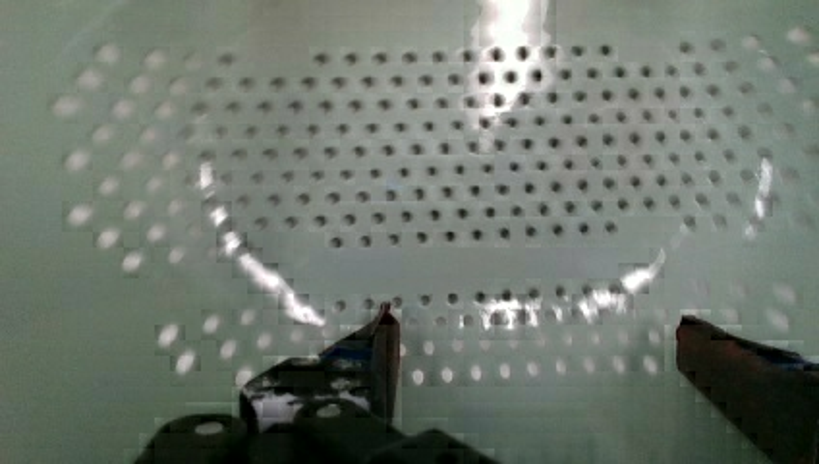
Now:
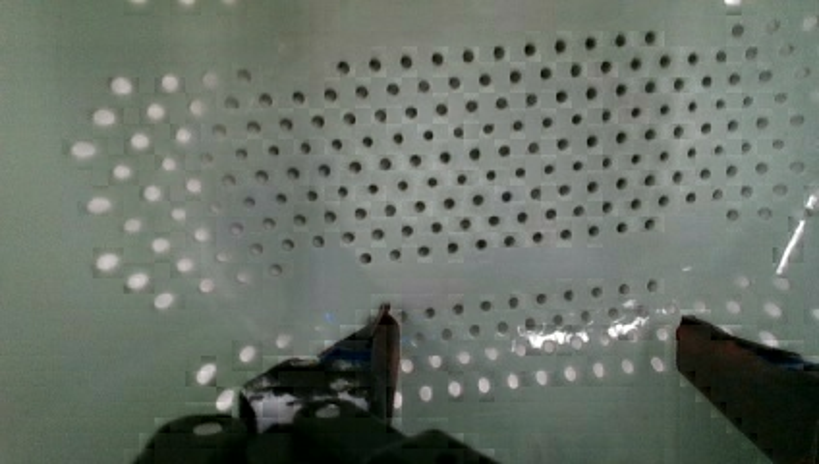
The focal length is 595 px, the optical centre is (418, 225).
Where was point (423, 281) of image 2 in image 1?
out of view
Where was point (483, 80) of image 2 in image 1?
out of view
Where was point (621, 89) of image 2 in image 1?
out of view
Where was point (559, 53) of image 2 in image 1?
out of view
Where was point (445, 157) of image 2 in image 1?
out of view
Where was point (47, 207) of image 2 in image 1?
out of view
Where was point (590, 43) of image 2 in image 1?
out of view
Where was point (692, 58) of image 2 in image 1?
out of view
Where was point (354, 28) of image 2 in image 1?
out of view
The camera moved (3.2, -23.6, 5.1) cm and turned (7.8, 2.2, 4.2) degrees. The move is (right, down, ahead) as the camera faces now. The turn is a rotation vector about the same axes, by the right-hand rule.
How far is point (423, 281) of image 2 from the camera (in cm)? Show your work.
Match in image 1: out of view, so can't triangulate
Estimated depth ≈ 18.7 cm
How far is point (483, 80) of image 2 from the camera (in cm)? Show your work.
Match in image 1: out of view, so can't triangulate
Estimated depth ≈ 18.5 cm
